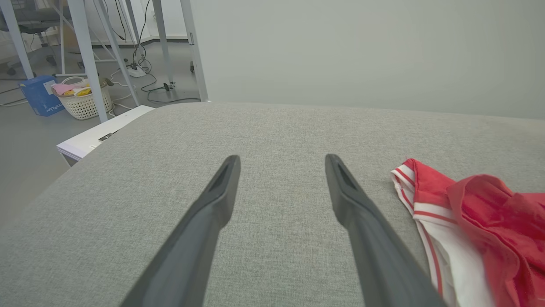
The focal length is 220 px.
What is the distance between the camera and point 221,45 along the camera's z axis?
0.620 m

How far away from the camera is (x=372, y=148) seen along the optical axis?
30.4 cm

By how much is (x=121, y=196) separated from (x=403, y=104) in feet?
2.322

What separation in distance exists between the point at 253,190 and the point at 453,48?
0.630 m

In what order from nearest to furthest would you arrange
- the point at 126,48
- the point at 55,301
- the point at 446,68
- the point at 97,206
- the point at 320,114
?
the point at 55,301, the point at 97,206, the point at 320,114, the point at 446,68, the point at 126,48

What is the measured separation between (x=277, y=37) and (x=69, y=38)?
2.550 metres

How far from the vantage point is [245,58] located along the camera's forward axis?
2.068ft

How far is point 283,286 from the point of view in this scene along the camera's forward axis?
0.174 metres

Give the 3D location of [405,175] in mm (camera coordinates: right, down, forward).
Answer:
(145, 24, 230)

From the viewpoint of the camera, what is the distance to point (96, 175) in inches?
11.19

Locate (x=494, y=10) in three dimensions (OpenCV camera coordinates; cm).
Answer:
(51.8, -33.3, 45.0)

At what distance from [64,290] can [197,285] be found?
0.206m

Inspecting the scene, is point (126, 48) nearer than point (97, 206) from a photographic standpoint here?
No

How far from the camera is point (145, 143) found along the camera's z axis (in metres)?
0.340

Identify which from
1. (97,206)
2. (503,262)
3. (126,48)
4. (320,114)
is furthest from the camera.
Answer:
(126,48)

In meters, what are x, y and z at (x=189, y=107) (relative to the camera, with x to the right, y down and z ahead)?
(-0.177, -0.100, 0.456)

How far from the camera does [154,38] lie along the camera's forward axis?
2.486 meters

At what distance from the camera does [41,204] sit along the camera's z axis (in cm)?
25.2

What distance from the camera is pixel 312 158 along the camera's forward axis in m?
0.289

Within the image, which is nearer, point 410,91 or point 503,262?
point 503,262

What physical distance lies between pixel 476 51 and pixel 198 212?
74.9 cm

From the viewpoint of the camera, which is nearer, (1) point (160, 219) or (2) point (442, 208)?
(2) point (442, 208)

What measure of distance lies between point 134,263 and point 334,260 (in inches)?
7.02
